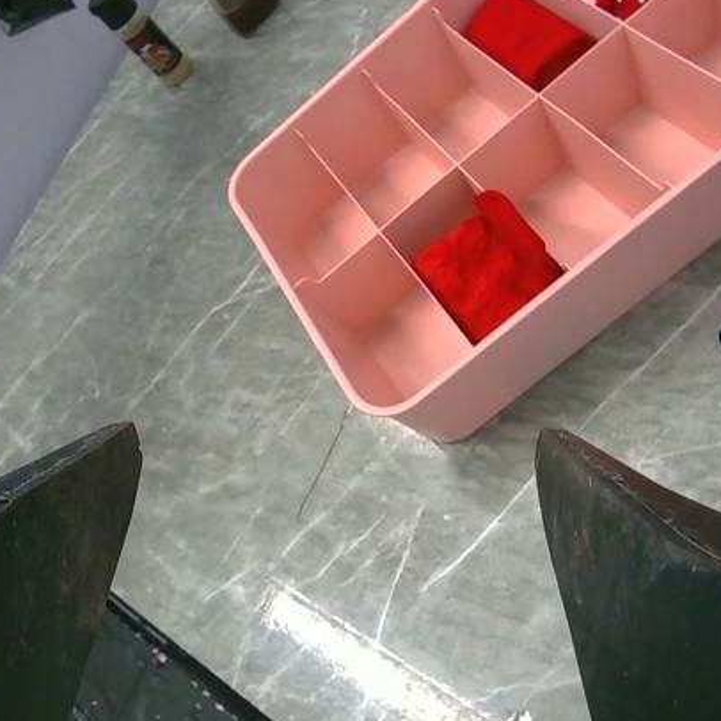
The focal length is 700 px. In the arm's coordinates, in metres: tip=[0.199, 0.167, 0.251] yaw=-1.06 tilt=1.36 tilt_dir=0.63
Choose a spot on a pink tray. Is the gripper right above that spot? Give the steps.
Pink tray: pixel (705, 100)
Where the gripper would land: (600, 585)
Offset right in the image ~ 0.097 m
Offset up in the image ~ 0.233 m
Image right, in the arm's axes = (cos(yaw), sin(yaw)) = (cos(-1.06), sin(-1.06)) = (0.489, -0.872)
Image up, in the arm's axes = (-sin(yaw), cos(yaw)) = (0.872, 0.489)
Move = offset right * image right + offset up * image up = 0.097 * (0.489, -0.872) + 0.233 * (0.872, 0.489) = (0.251, 0.029) m
Target = tip + move = (0.199, 0.167) + (0.251, 0.029) = (0.450, 0.196) m
Distance to move = sqrt(0.251**2 + 0.029**2) = 0.253 m
Lined up (within 0.02 m)? 0.253 >= 0.02, so no
